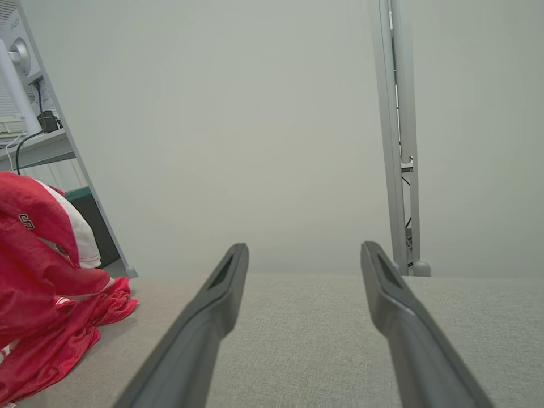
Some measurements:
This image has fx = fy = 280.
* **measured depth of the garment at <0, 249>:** 33.2 cm
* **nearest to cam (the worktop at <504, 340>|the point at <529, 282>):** the worktop at <504, 340>
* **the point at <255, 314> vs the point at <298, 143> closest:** the point at <255, 314>
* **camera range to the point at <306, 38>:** 61.6 cm
